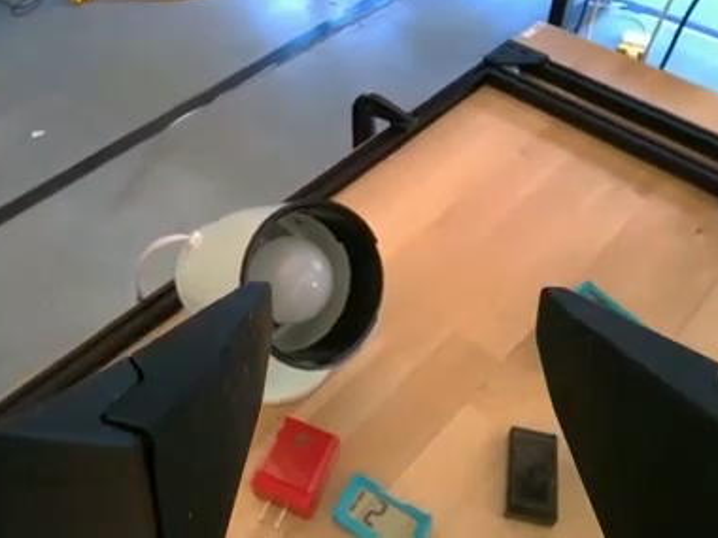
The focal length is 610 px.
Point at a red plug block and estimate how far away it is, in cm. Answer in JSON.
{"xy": [291, 472], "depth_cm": 43.1}
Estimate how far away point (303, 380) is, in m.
0.498
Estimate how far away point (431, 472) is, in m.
0.455
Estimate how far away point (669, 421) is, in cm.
6.9
